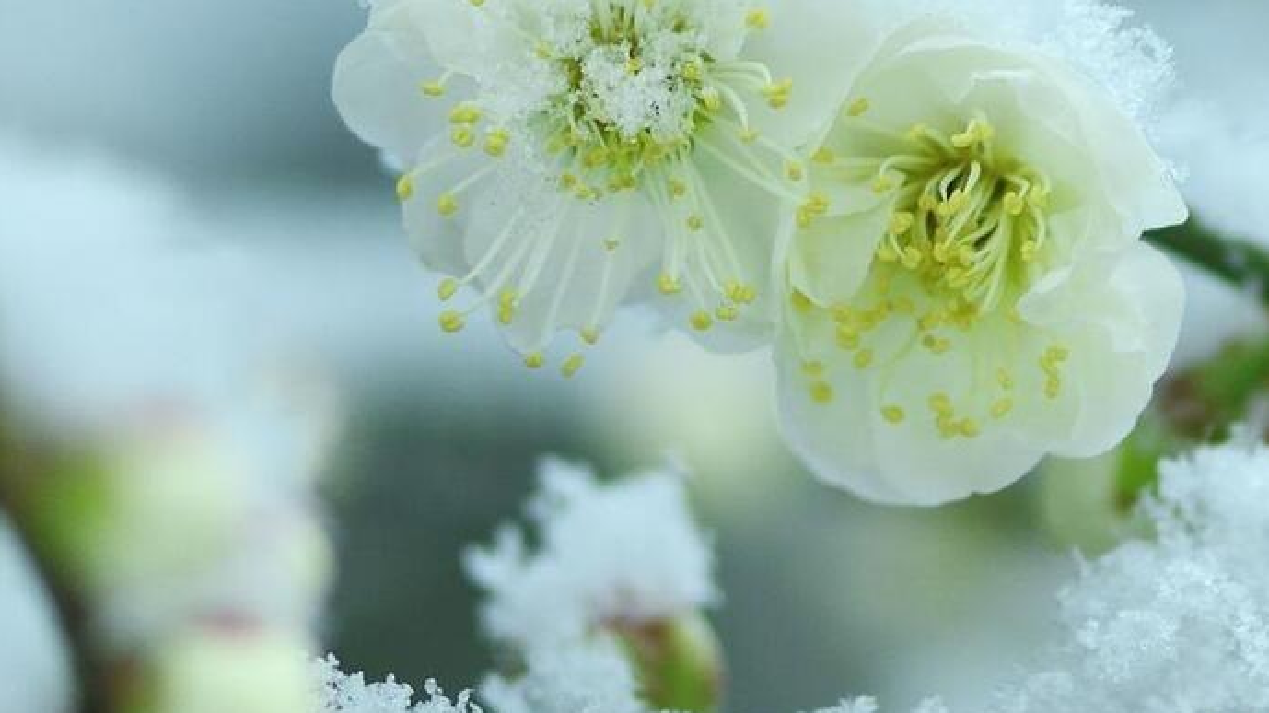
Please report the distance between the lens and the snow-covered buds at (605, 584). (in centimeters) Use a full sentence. Looking through the camera, the snow-covered buds at (605, 584) is about 20.6 cm away.
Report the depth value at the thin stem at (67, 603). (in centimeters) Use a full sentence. Relative to the camera, the thin stem at (67, 603) sits at a depth of 16.1 cm.
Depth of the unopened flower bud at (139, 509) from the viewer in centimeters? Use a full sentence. The distance from the camera to the unopened flower bud at (139, 509) is 16.8 cm.
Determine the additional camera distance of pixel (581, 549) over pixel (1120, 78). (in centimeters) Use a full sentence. The front-to-back separation from pixel (1120, 78) back to pixel (581, 549) is 3.8 cm.
